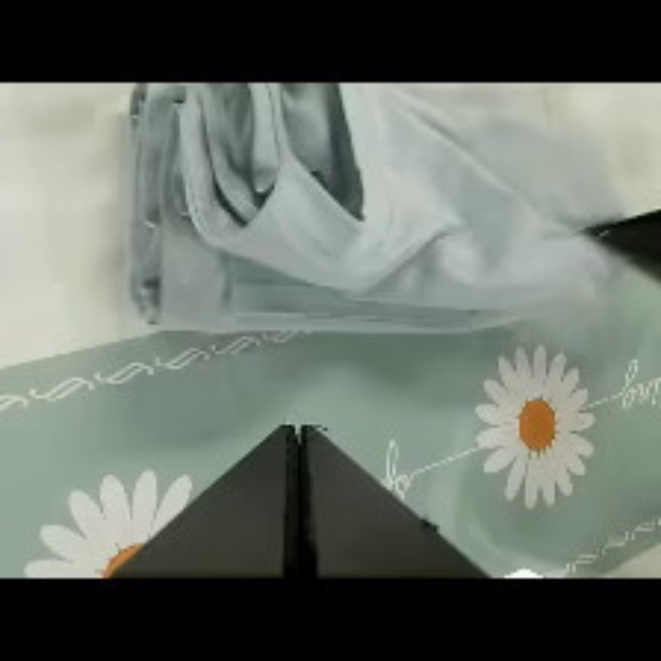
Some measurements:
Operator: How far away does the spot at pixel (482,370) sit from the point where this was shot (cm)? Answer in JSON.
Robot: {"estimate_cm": 51.4}
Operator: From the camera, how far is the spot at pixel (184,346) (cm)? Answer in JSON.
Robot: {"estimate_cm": 41.6}
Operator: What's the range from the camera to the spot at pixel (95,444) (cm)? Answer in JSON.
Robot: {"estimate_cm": 38.9}
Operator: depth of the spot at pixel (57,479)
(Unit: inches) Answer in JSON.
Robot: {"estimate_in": 14.9}
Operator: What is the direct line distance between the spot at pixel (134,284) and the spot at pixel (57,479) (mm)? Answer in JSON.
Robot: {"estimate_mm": 115}
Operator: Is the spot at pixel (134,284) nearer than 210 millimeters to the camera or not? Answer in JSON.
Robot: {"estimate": false}
